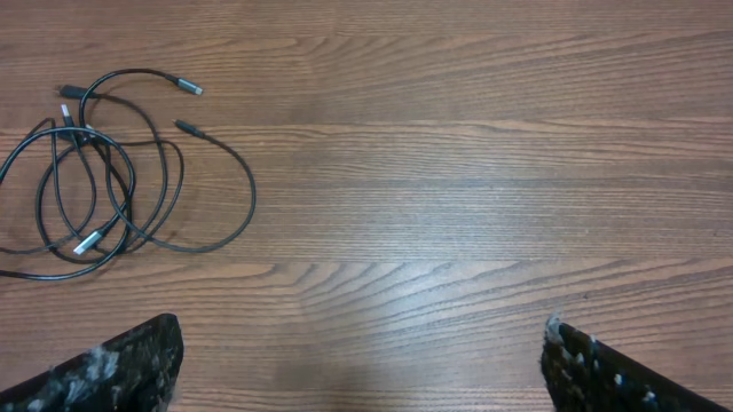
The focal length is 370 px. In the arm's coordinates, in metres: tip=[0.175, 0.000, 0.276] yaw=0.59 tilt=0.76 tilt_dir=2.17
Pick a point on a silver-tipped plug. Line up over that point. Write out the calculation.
Silver-tipped plug: pixel (189, 86)
Going straight down, the gripper lands at: (367, 325)
Error right in the image ≈ -0.214 m
Error up in the image ≈ 0.268 m
Image right, in the arm's axes = (cos(yaw), sin(yaw)) = (cos(0.59), sin(0.59)) = (0.831, 0.556)
Image up, in the arm's axes = (-sin(yaw), cos(yaw)) = (-0.556, 0.831)
Move = error right × image right + error up × image up = -0.214 × (0.831, 0.556) + 0.268 × (-0.556, 0.831) = (-0.327, 0.104) m
Goal = tip + move = (0.175, 0.000) + (-0.327, 0.104) = (-0.152, 0.104) m
Length of the move = √((-0.327)² + 0.104²) = 0.343 m
Already lined up (within 0.02 m)? 0.343 ≥ 0.02, so no
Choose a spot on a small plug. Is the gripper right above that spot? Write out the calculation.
Small plug: pixel (93, 239)
Going straight down, the gripper lands at: (367, 325)
Error right in the image ≈ -0.289 m
Error up in the image ≈ 0.083 m
Image right, in the arm's axes = (cos(yaw), sin(yaw)) = (cos(0.59), sin(0.59)) = (0.831, 0.556)
Image up, in the arm's axes = (-sin(yaw), cos(yaw)) = (-0.556, 0.831)
Move = error right × image right + error up × image up = -0.289 × (0.831, 0.556) + 0.083 × (-0.556, 0.831) = (-0.286, -0.092) m
Goal = tip + move = (0.175, 0.000) + (-0.286, -0.092) = (-0.111, -0.092) m
Length of the move = √((-0.286)² + (-0.092)²) = 0.300 m
Lined up (within 0.02 m)? 0.300 ≥ 0.02, so no
